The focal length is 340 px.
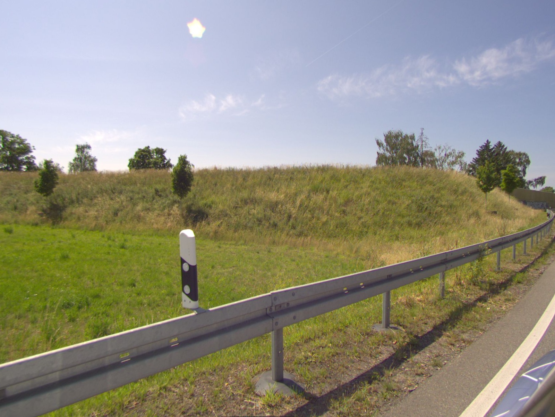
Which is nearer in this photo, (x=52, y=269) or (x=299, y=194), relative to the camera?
(x=52, y=269)

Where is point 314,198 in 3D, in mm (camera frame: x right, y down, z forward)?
(3285, -832, 31016)

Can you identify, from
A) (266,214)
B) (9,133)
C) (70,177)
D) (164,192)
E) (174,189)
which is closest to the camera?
(266,214)

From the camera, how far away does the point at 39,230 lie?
30.5 metres

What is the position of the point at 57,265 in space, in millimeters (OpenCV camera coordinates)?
(-10505, 2621, 15868)

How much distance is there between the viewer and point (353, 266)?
18129 millimetres

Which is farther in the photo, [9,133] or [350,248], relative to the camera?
[9,133]

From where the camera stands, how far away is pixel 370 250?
24.1 m

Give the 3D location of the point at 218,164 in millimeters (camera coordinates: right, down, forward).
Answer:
(-6772, -4845, 38983)

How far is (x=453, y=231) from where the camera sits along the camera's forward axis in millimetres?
29472

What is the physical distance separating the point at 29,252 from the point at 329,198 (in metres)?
22.9

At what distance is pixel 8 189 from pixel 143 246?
31.1 m

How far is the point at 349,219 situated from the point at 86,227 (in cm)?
2431

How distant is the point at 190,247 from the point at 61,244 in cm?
906

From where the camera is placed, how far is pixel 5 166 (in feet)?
191

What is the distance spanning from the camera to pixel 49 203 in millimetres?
35688

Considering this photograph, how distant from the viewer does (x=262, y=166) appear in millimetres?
37716

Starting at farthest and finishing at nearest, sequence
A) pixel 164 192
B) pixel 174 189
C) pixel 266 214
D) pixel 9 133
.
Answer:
pixel 9 133 → pixel 164 192 → pixel 174 189 → pixel 266 214

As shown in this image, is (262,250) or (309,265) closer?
(309,265)

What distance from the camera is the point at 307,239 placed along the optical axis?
2695 cm

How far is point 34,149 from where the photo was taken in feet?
198

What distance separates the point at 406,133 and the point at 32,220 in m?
73.1

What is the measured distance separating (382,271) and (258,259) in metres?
7.88
